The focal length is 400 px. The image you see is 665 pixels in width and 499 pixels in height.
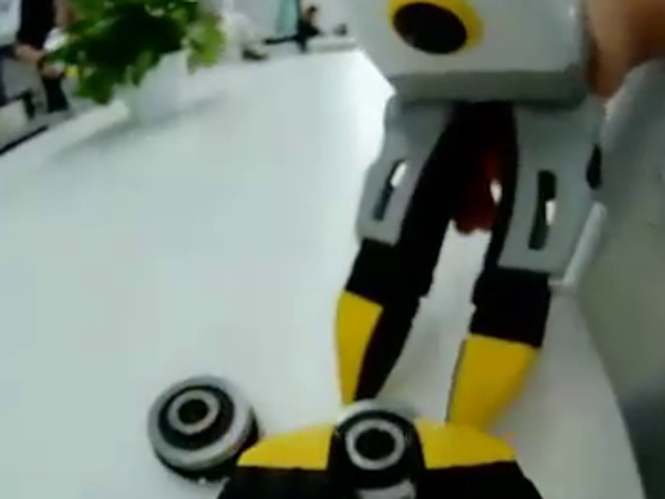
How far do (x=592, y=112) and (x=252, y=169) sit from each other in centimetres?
34.2

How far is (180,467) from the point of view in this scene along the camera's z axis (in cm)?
12.1

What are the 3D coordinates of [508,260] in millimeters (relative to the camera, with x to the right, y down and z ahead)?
(54, 4, 117)

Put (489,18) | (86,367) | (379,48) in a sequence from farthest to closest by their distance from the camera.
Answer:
(86,367) → (379,48) → (489,18)

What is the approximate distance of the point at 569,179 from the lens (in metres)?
0.11

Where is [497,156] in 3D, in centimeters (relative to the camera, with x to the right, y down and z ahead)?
(6.6, -3.8, 15.1)

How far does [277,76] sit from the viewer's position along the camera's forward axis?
1054mm

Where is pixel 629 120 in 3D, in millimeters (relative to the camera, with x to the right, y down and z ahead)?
(192, -84, 201)

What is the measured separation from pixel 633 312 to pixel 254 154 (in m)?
0.40

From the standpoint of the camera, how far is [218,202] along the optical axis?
343 mm

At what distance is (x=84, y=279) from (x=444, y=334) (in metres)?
0.25

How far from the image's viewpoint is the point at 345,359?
0.483ft

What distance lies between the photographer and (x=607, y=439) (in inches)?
4.73

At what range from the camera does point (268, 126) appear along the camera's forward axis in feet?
1.82

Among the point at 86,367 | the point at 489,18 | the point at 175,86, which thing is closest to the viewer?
the point at 489,18

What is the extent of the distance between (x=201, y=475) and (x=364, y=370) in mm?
72

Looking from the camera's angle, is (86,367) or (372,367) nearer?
(372,367)

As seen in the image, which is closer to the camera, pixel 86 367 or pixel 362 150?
pixel 86 367

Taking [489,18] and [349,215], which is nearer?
[489,18]

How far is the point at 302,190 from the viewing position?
346 millimetres

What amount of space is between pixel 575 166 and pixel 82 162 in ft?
2.18

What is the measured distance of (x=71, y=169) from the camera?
523 millimetres
